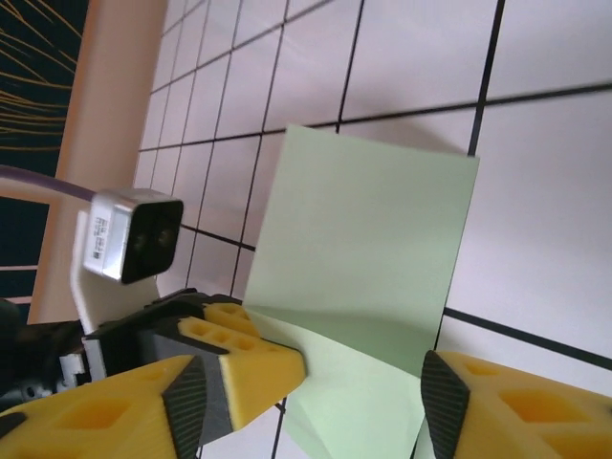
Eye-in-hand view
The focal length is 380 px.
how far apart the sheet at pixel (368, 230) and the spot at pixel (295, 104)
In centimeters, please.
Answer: 15.8 cm
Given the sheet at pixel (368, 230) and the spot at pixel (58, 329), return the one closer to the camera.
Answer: the sheet at pixel (368, 230)
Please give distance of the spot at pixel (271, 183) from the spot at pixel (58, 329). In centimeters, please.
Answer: 17.8 cm
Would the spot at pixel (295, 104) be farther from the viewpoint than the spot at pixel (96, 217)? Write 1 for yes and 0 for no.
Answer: 1
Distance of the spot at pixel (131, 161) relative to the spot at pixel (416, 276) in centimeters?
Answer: 62.8 cm
